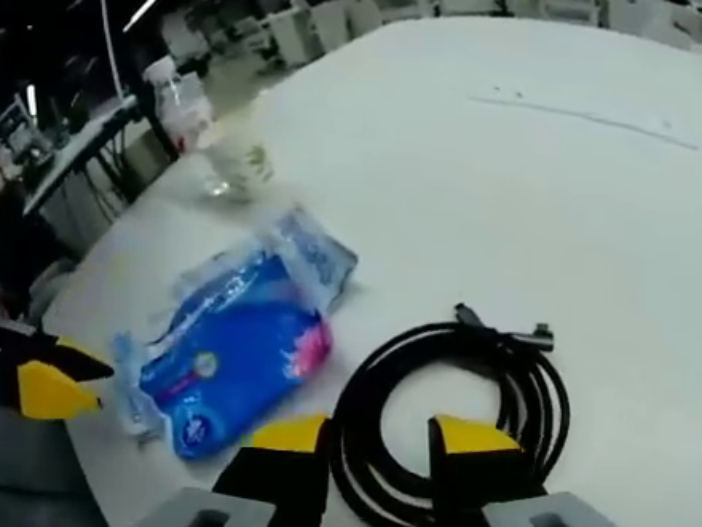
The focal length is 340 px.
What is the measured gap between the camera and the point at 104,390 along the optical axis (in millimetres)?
237

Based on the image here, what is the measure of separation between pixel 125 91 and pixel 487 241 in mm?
581

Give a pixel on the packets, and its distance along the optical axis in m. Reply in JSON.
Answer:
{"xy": [238, 355], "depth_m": 0.196}

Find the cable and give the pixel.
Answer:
(453, 337)

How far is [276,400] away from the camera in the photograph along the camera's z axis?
182 millimetres

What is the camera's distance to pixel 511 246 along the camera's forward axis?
213 millimetres

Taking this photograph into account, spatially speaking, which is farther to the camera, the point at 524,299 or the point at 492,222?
the point at 492,222

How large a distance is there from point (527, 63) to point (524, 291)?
1.458ft

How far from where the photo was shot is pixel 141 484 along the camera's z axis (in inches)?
6.68

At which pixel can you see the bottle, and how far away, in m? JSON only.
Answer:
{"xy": [176, 101], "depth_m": 0.300}

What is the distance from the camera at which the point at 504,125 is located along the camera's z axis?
311mm

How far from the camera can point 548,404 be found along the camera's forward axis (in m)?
0.127

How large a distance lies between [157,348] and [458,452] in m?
0.242

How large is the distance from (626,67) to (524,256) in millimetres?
497

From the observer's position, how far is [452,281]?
0.210m

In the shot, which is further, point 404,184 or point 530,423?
point 404,184

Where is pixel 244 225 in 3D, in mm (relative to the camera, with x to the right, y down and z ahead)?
(-105, -36, 321)

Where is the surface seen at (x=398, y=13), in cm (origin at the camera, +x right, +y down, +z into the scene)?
(36.9, -212.8, 229.0)

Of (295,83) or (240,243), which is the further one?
(295,83)

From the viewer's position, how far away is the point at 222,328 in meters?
0.202
